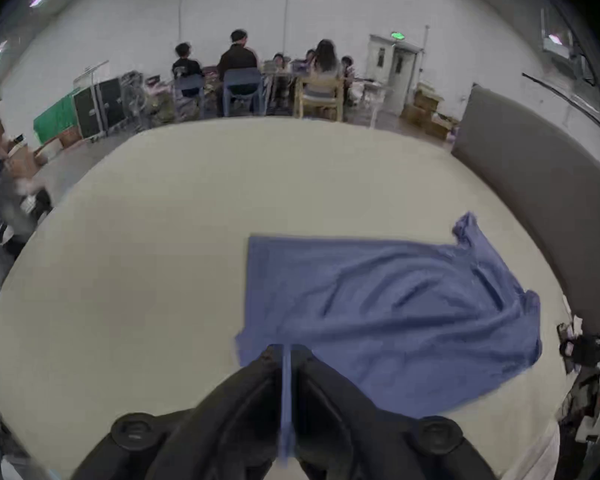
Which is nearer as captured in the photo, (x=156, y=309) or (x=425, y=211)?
(x=156, y=309)

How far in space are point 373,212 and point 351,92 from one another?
14.698 ft

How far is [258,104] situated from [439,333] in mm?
2987

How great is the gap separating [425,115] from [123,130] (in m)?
6.979

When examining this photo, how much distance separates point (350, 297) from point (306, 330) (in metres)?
0.088

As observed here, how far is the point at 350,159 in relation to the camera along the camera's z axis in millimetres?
699

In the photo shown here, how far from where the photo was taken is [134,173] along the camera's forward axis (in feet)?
1.890

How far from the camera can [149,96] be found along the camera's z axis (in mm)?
2264

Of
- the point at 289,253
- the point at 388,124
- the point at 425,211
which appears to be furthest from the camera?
the point at 388,124

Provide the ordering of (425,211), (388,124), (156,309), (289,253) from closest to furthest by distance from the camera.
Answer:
1. (156,309)
2. (289,253)
3. (425,211)
4. (388,124)

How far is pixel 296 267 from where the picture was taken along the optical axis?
1.144 feet

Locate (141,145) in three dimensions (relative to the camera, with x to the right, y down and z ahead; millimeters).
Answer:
(-775, -494, 793)

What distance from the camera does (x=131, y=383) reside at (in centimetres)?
18.0

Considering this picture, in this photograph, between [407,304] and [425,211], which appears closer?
[407,304]

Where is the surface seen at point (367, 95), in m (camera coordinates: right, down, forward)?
(1.119, -2.368, 2.846)

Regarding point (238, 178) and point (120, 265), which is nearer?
point (120, 265)

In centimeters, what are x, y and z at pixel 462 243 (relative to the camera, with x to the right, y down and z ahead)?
(41.8, 0.1, 44.4)

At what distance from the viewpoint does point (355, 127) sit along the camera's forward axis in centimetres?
106.9

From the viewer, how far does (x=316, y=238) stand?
39.8cm

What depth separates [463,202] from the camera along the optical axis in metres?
0.611

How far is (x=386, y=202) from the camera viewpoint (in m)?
0.523

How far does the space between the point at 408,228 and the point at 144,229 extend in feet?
1.960

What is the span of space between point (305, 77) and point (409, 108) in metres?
4.091
